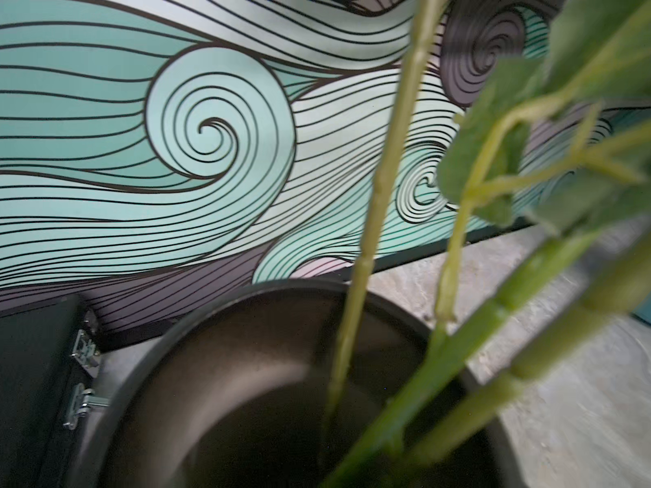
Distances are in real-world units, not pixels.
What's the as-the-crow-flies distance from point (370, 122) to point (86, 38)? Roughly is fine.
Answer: ~0.26 metres
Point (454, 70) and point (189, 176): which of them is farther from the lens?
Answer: Point (454, 70)
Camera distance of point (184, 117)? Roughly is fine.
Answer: ~0.23 metres
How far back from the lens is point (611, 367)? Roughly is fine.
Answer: ~0.30 metres
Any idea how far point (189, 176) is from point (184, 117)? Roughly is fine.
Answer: ~0.05 metres
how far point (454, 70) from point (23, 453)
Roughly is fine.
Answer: ~0.50 metres
